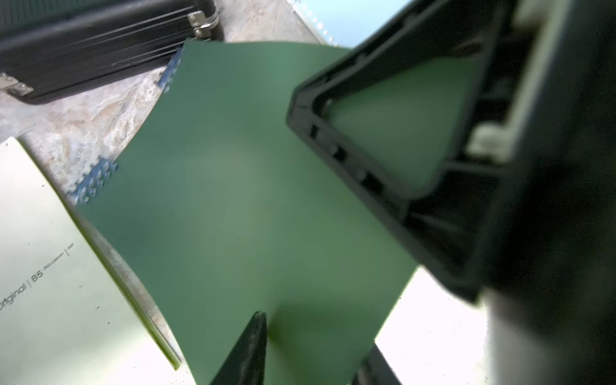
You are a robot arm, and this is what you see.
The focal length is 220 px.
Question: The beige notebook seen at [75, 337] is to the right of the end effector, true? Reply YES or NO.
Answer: NO.

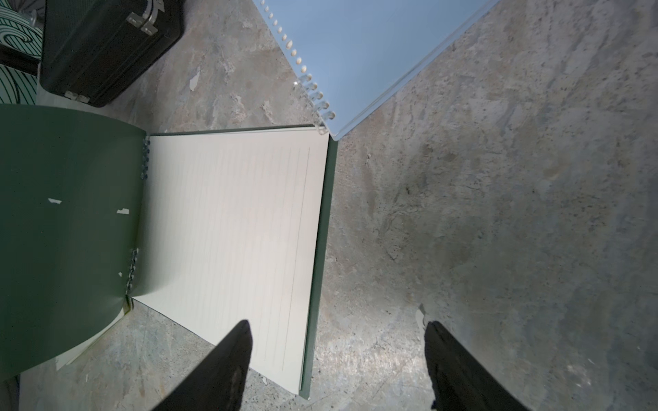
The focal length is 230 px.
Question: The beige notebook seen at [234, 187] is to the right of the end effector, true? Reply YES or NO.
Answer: NO.

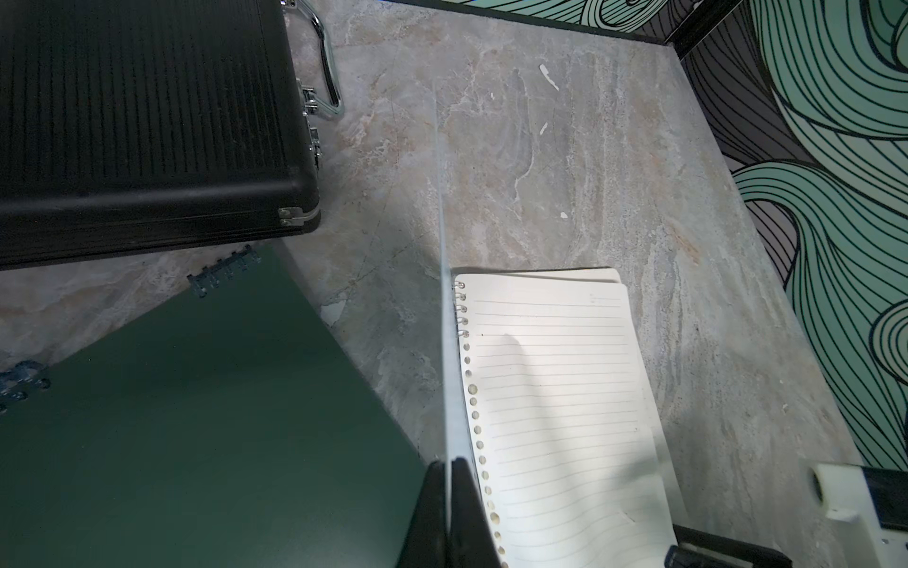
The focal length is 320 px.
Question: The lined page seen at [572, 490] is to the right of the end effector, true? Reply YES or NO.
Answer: YES.

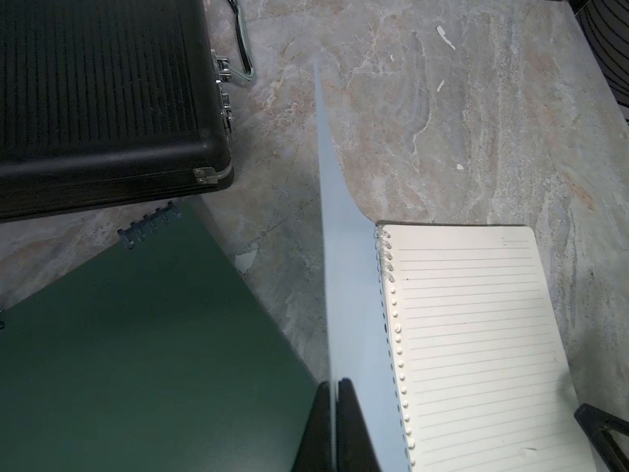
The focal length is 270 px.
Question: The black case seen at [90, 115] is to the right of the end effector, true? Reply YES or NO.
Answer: NO.

